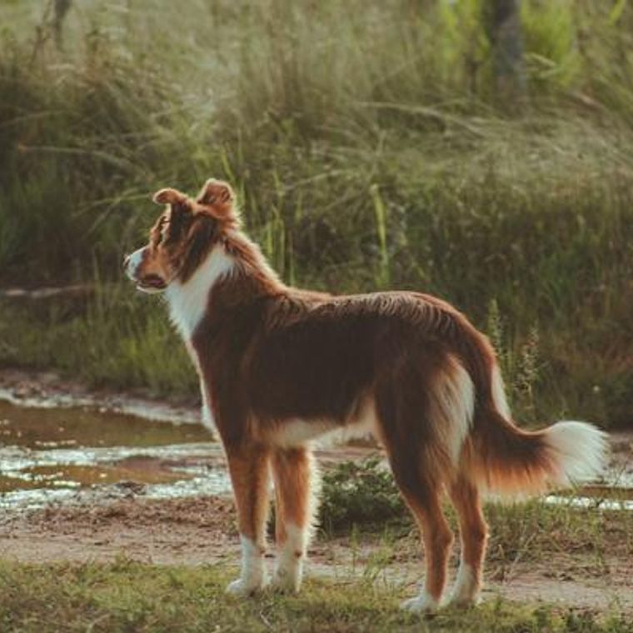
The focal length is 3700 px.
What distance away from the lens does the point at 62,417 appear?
2164cm

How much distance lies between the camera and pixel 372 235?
24.0 m

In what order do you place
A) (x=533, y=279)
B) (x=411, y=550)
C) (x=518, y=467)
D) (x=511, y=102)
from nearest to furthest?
(x=518, y=467) → (x=411, y=550) → (x=533, y=279) → (x=511, y=102)

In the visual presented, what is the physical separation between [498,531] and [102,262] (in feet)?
35.0

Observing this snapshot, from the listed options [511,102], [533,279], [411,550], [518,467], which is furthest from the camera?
[511,102]

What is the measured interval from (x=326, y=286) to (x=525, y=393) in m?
3.76

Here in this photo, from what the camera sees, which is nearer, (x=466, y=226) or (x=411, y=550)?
(x=411, y=550)

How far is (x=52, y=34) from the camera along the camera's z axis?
93.2 feet

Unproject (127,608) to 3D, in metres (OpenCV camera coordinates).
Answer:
(-0.63, 0.97, 12.27)

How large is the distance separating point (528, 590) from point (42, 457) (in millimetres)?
5981

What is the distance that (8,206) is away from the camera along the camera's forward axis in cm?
2626

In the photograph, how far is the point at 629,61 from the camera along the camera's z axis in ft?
87.9

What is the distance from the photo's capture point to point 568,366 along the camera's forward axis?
20.8m

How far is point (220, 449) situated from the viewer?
65.3 ft

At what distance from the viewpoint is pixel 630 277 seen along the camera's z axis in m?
21.7

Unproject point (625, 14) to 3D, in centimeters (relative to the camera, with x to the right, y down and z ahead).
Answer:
(239, -233, 2859)

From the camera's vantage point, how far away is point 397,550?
598 inches

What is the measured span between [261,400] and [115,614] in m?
1.17

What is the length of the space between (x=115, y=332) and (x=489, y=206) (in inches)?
104

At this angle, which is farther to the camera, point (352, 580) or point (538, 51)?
point (538, 51)

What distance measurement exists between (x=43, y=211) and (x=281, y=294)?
505 inches

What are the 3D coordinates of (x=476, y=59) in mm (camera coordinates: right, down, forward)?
(1192, -1910, 27495)
